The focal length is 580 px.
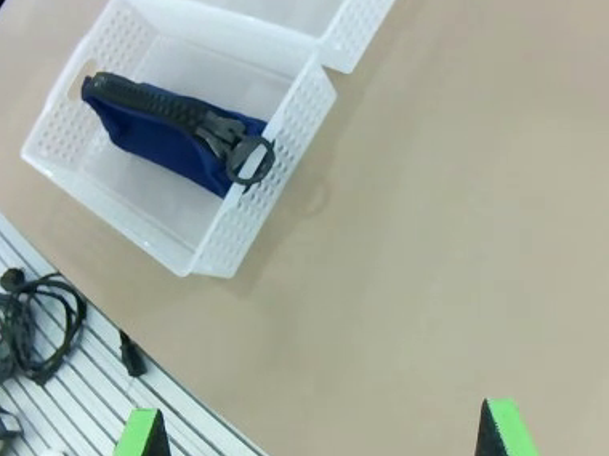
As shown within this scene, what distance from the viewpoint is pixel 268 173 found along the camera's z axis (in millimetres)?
480

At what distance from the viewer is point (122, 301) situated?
0.564 meters

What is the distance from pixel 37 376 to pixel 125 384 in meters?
0.166

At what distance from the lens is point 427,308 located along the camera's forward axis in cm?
43.3

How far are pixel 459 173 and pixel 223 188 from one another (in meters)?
0.203

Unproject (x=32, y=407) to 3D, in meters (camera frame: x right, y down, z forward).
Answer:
(-0.401, 0.260, 0.766)

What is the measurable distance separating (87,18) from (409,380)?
2.075ft

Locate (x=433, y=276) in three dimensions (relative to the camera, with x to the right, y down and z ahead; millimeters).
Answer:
(99, 36, 438)

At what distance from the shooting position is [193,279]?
0.533 metres

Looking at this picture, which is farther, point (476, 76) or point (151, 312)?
point (151, 312)

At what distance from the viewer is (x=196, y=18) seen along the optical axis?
54.8 cm

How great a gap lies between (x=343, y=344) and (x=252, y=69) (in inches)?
11.41

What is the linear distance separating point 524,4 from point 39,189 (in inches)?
22.87

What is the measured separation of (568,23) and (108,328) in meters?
0.648

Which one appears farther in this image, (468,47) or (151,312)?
(151,312)

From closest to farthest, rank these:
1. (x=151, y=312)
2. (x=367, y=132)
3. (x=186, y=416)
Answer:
(x=367, y=132)
(x=151, y=312)
(x=186, y=416)

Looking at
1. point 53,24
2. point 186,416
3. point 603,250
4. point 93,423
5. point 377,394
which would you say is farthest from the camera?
point 53,24

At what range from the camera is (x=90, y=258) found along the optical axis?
59.9 centimetres

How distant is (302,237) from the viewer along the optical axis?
496mm

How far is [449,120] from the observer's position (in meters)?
0.466

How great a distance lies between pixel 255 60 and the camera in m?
0.555

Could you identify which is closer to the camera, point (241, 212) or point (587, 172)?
point (587, 172)

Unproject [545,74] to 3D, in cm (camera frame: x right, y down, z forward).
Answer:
(19.7, -12.8, 44.0)
